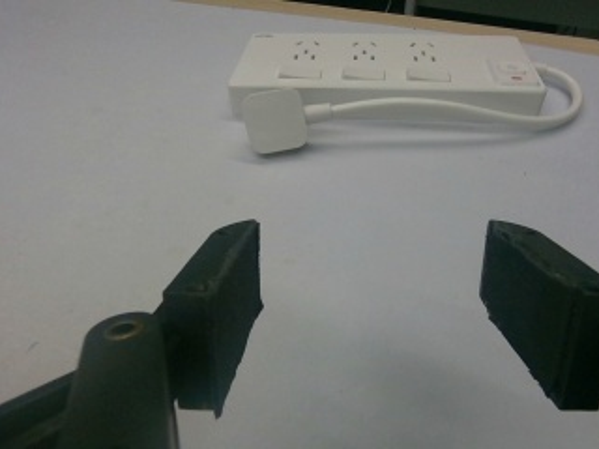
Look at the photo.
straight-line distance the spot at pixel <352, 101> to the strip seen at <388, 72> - 3.5 centimeters
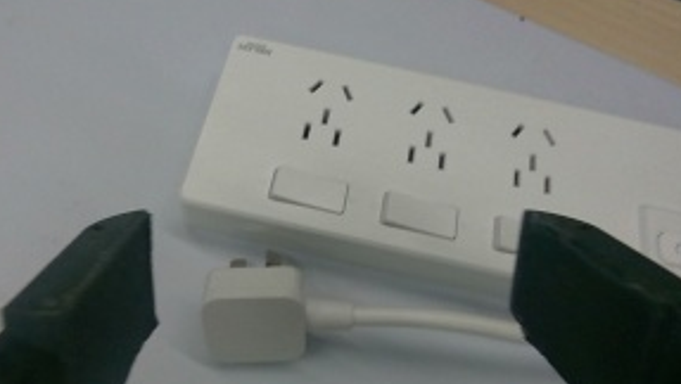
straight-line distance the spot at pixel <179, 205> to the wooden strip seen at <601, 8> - 29.3 centimeters
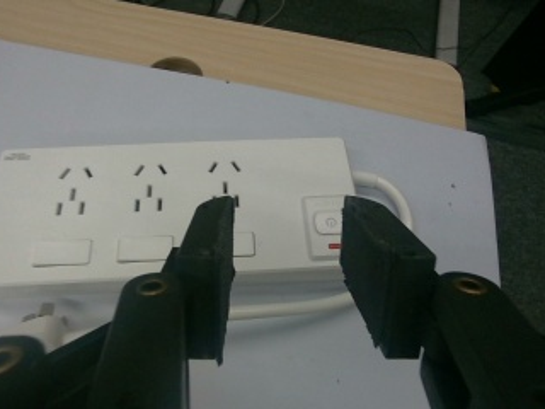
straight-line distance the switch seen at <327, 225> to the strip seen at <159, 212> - 9.5 centimeters
